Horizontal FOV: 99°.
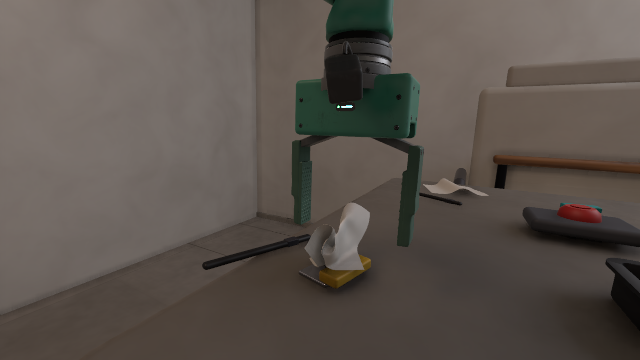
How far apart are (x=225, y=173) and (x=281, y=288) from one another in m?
2.300

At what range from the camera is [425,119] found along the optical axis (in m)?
1.975

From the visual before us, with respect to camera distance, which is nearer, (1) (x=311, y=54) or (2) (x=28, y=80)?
(2) (x=28, y=80)

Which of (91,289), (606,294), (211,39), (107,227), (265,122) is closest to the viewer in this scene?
(606,294)

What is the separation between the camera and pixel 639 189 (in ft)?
3.840

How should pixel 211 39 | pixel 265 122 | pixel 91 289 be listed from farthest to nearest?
pixel 265 122
pixel 211 39
pixel 91 289

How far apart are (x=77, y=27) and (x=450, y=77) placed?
7.187 ft

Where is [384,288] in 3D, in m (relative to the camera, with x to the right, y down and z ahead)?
(0.065, 0.110, 0.278)

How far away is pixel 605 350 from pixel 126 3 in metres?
2.270

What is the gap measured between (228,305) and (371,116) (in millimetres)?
209

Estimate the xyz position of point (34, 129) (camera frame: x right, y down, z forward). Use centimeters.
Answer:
(-138.0, -24.4, 133.0)

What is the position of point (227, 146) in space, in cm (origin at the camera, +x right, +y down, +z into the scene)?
(-81.1, -29.4, 241.2)

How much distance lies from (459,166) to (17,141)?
2.467 m

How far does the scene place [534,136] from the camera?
4.304 ft

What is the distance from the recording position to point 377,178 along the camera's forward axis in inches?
86.83

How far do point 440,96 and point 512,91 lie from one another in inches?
23.88

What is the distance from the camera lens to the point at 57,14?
53.46 inches

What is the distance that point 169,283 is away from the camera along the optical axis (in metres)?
1.599

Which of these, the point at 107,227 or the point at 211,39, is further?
the point at 211,39

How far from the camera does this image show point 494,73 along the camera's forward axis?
1.746 m

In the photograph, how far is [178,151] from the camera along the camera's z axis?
2007 mm

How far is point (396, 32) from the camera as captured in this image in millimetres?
1983

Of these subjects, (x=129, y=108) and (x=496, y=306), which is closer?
(x=496, y=306)
